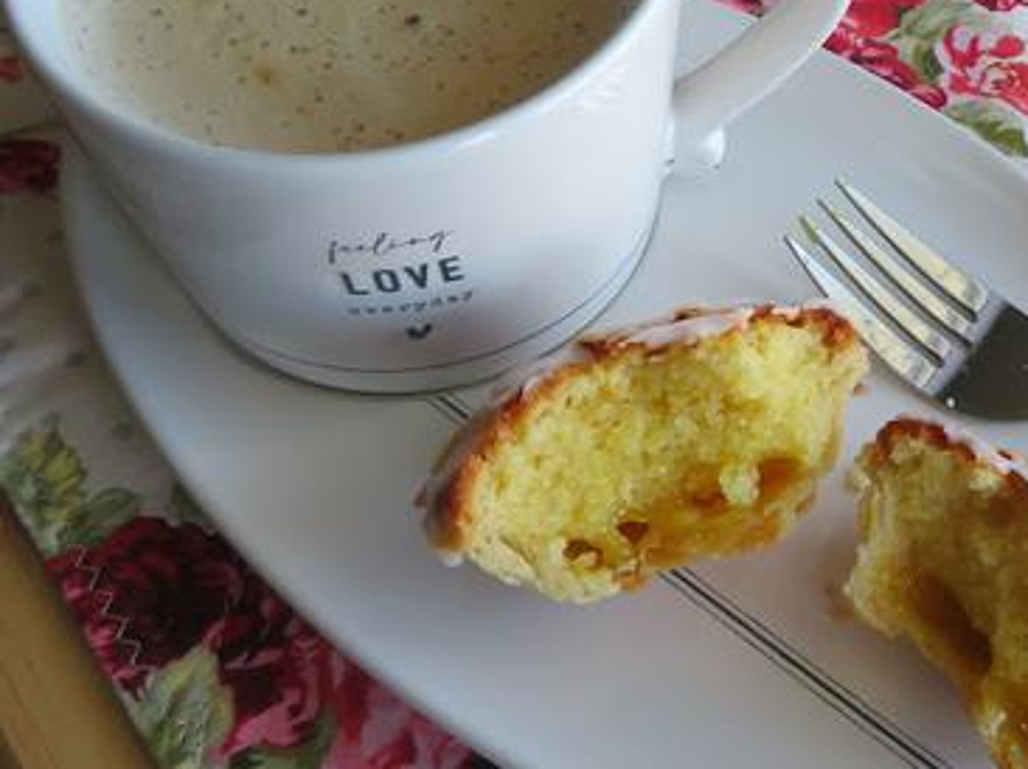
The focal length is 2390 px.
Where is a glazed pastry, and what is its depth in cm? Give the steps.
Position in the image: (650, 447)
Endpoints: (436, 543), (863, 357)
Span in pixels = sqrt((863 - 436)**2 + (543 - 357)**2) = 466 px
Physical span ~ 6.6 cm
Depth = focal length * physical span / span in pixels = 2390 * 6.6 / 466 = 33.8 cm
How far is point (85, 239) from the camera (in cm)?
37.7
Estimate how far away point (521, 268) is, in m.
0.35
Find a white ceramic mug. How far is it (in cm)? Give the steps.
Position in the image: (467, 189)
Endpoints: (37, 71), (771, 88)
Span in pixels = sqrt((771 - 37)**2 + (88 - 71)**2) = 734 px
Physical span ~ 10.6 cm
Depth = focal length * physical span / span in pixels = 2390 * 10.6 / 734 = 34.5 cm
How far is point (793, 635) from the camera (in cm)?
33.4
